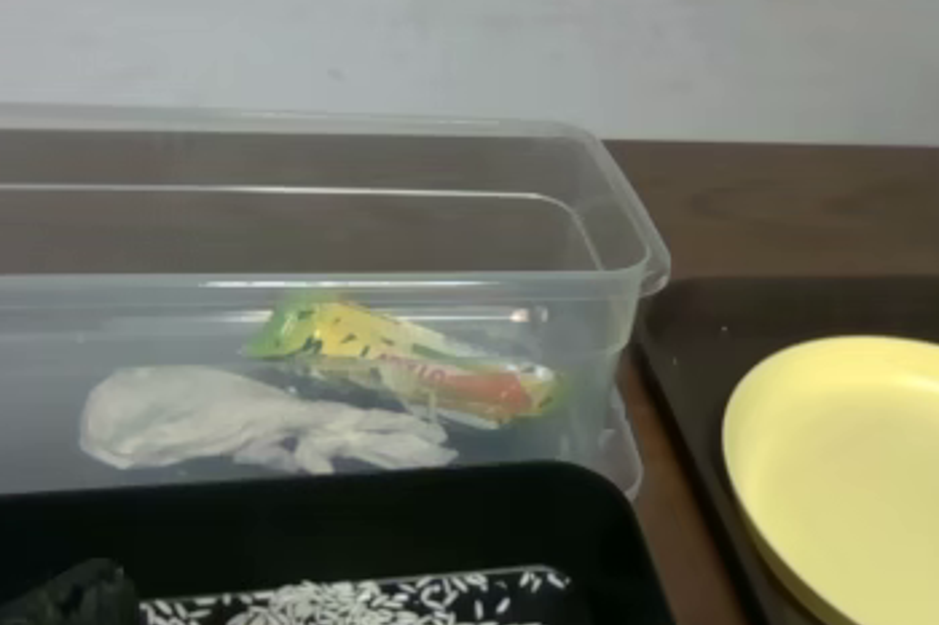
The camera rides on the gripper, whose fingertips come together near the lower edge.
- Looking at the image, is the round yellow-green plate at 913,460 situated on the gripper's left or right? Reply in plain English.
- I'd say right.
- How far ahead along the tool axis is the round yellow-green plate at 913,460 from the TCP? Measure in mm. Reply in plain English.
- 223 mm more.
